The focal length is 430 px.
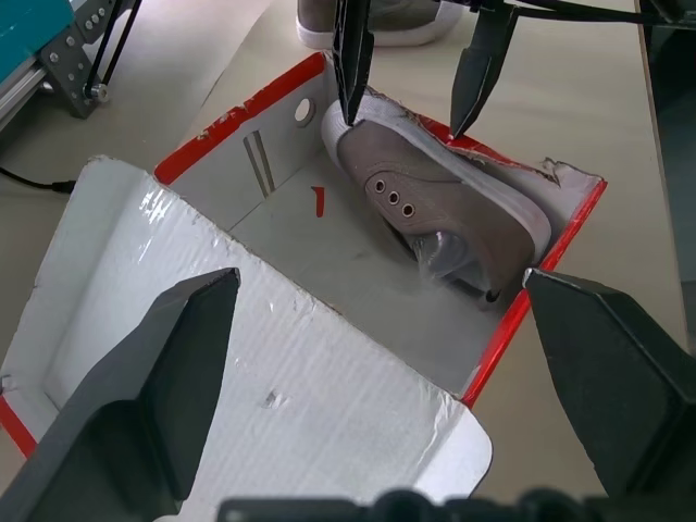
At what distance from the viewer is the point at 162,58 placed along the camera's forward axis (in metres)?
0.414

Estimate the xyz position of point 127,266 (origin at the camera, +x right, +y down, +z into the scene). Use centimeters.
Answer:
(-11.2, 0.1, 21.8)

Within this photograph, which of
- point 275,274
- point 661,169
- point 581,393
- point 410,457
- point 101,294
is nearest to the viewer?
point 581,393

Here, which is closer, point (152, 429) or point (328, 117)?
point (152, 429)

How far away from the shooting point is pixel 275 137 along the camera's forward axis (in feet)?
0.956

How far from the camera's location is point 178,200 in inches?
8.23

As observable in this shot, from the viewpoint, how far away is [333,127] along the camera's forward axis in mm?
274

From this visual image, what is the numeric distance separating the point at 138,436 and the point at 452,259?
0.201 meters

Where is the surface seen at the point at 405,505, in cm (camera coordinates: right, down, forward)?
(0.7, 3.0, 5.3)

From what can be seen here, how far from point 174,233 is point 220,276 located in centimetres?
12.9

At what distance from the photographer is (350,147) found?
0.867ft

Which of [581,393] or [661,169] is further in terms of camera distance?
[661,169]

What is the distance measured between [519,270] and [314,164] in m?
0.173

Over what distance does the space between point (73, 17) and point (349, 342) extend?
355 millimetres

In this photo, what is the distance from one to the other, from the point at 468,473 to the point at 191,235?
0.154 m

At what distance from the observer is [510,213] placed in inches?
9.09

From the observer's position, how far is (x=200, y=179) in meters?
0.260

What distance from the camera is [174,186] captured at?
246 mm

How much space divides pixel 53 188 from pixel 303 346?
0.270 meters

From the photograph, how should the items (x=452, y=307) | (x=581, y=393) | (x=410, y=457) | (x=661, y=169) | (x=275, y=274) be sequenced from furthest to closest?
1. (x=661, y=169)
2. (x=452, y=307)
3. (x=275, y=274)
4. (x=410, y=457)
5. (x=581, y=393)

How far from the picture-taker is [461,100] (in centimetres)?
24.7

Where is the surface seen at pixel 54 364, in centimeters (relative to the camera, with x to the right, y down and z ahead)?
(-16.7, 5.7, 24.2)
